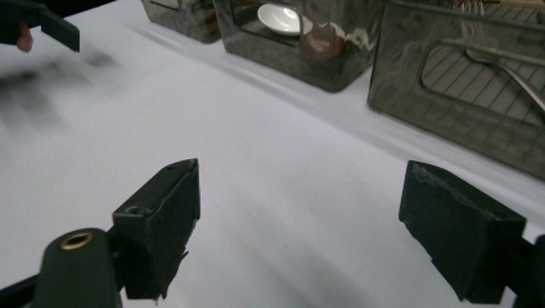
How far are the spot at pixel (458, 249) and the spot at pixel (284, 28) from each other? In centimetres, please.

27.6

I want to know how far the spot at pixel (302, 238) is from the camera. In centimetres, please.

14.7

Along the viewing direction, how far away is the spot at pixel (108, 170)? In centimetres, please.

20.0

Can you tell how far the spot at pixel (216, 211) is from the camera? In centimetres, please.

16.4

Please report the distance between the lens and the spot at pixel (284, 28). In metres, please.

0.295

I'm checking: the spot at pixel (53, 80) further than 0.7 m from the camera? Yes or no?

no

